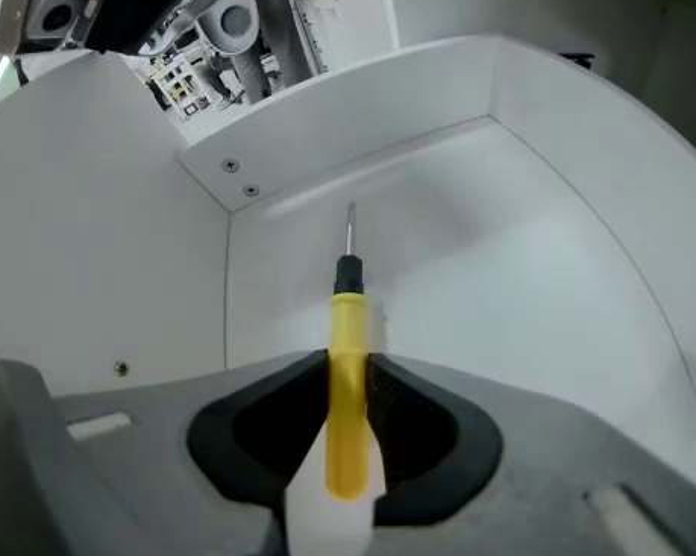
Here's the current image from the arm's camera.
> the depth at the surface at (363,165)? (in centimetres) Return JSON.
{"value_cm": 19.4}
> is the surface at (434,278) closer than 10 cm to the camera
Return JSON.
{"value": false}
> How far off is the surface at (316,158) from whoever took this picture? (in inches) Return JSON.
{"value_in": 7.2}
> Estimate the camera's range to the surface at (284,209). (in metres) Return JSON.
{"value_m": 0.199}
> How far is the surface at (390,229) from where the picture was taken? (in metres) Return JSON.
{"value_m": 0.168}
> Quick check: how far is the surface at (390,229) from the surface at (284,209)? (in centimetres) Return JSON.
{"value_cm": 9.9}
